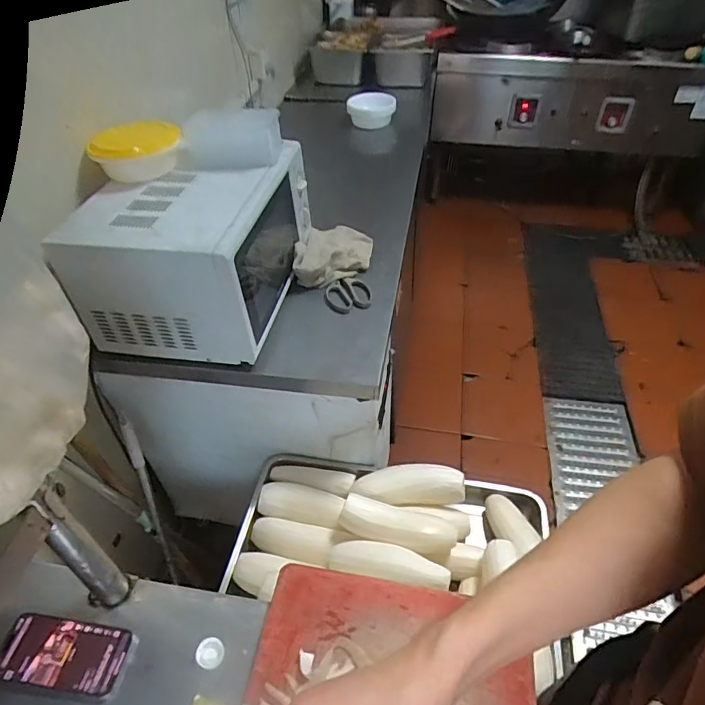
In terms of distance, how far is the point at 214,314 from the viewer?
867 millimetres

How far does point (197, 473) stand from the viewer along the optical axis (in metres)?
1.247

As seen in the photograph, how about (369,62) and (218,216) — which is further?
(369,62)

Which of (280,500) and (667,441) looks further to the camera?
(667,441)

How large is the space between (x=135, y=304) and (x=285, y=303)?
0.303 m

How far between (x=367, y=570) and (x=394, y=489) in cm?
18.3

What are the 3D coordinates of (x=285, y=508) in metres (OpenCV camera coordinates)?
(-0.132, 0.308, 0.983)

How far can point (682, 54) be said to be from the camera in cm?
214.8

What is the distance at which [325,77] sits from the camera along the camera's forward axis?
2.502 metres

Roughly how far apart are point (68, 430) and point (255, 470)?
79.7cm

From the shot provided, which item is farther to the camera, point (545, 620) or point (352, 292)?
point (352, 292)

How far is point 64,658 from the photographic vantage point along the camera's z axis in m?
0.565

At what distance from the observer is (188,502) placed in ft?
4.409

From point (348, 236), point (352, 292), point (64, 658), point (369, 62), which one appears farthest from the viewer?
point (369, 62)

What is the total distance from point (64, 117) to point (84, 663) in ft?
2.945

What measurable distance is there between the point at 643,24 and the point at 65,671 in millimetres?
2853

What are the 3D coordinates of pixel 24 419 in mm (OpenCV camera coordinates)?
(-248, 51, 378)

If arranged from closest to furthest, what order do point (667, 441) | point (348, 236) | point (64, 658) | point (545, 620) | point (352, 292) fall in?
1. point (545, 620)
2. point (64, 658)
3. point (352, 292)
4. point (348, 236)
5. point (667, 441)

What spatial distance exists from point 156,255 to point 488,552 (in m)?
0.762

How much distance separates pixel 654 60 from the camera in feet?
7.107

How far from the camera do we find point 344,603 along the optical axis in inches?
23.18

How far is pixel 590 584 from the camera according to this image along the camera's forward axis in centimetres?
33.3

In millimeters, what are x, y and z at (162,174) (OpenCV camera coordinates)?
(-381, -357, 1003)
